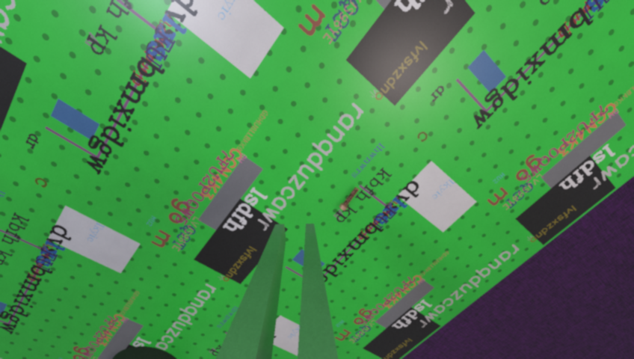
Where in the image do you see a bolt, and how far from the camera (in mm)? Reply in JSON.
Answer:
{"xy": [348, 199], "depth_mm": 245}

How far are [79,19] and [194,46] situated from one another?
0.08 m

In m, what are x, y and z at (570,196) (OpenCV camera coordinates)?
(0.274, 0.018, 0.267)

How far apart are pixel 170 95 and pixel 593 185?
428mm

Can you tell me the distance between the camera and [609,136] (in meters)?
0.24

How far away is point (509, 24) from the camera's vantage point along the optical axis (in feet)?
0.66

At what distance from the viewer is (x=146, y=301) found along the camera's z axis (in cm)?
28.4

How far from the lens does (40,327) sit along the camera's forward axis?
0.29 metres

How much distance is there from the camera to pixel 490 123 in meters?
0.23

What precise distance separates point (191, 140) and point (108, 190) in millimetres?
96

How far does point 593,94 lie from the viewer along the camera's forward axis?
0.747 ft

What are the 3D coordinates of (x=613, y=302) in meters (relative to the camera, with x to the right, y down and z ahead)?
(1.503, 0.623, 1.253)

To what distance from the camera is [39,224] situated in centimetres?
24.1

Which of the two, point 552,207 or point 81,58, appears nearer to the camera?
point 81,58

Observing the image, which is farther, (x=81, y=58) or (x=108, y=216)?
(x=108, y=216)

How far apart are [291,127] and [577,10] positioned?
0.832ft

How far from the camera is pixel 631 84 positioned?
0.23 metres

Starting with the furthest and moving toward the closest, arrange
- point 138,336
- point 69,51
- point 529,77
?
point 138,336 → point 529,77 → point 69,51
